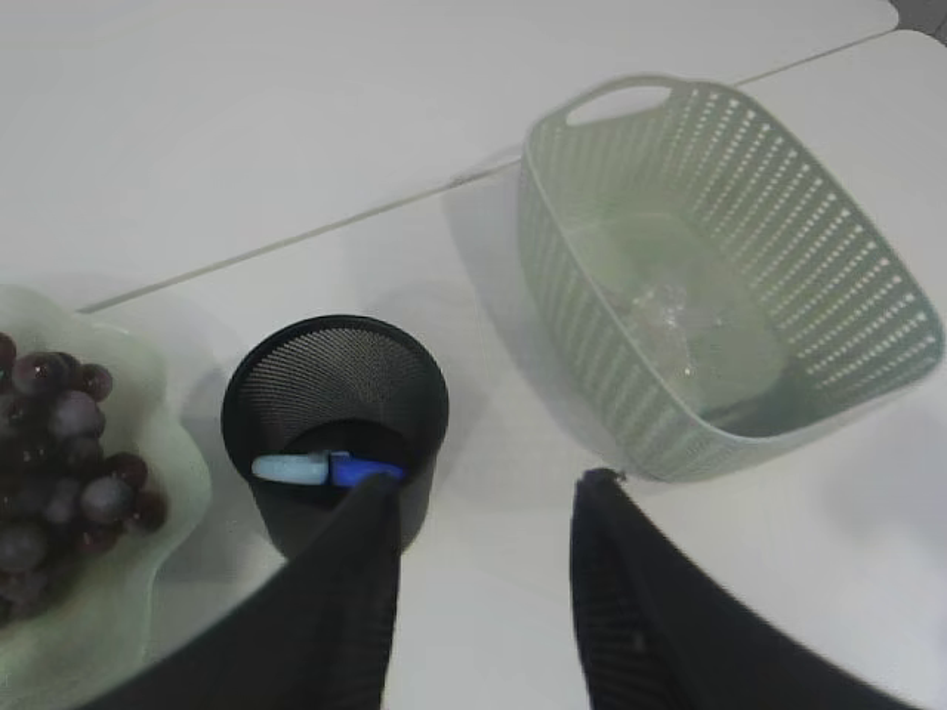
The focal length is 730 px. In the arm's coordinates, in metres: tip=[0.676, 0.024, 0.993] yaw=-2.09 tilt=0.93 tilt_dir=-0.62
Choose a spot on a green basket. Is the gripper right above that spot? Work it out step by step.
Green basket: at (731, 311)
Going straight down, the gripper lands at: (411, 685)
Gap right in the image ≈ 0.182 m
Gap up in the image ≈ 0.208 m
Image right, in the arm's axes = (cos(yaw), sin(yaw)) = (cos(-2.09), sin(-2.09)) = (-0.496, -0.868)
Image up, in the arm's axes = (-sin(yaw), cos(yaw)) = (0.868, -0.496)
Move = gap right × image right + gap up × image up = 0.182 × (-0.496, -0.868) + 0.208 × (0.868, -0.496) = (0.090, -0.261) m
Goal = tip + move = (0.676, 0.024) + (0.090, -0.261) = (0.766, -0.237) m
Length of the move = √(0.090² + (-0.261)²) = 0.276 m
Lined up (within 0.02 m)? 0.276 ≥ 0.02, so no
